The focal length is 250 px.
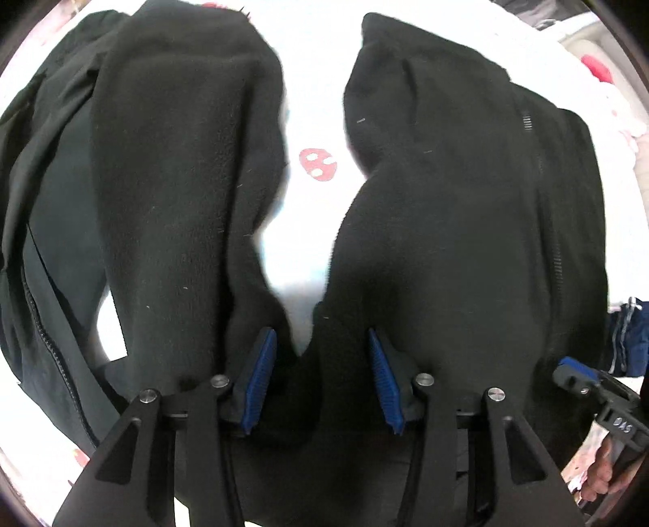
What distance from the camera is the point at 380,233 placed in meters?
0.140

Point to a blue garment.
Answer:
(628, 340)

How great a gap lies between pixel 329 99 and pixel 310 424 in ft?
0.745

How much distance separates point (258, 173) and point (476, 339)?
0.563 ft

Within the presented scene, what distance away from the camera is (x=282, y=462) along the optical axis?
0.110 meters

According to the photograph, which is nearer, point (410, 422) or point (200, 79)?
point (410, 422)

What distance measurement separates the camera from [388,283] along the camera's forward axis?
13.5 cm

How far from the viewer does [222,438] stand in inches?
2.12

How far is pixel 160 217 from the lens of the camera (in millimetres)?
125

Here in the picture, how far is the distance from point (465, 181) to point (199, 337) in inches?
7.69

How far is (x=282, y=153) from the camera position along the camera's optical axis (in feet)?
0.492

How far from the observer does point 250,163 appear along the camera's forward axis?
5.54 inches

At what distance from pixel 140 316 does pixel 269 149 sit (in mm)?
131

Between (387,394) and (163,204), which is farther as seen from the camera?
(163,204)

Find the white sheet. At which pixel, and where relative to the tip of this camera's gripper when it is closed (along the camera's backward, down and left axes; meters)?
[319, 101], offset (-0.035, -0.168, 0.002)

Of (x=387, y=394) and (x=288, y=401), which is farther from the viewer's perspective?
(x=288, y=401)

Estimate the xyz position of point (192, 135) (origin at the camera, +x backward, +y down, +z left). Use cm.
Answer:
(-13.0, -8.9, 8.4)

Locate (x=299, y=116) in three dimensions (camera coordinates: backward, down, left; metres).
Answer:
(-0.161, -0.115, 0.017)

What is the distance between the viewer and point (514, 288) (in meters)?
0.140

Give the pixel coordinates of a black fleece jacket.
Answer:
(466, 226)
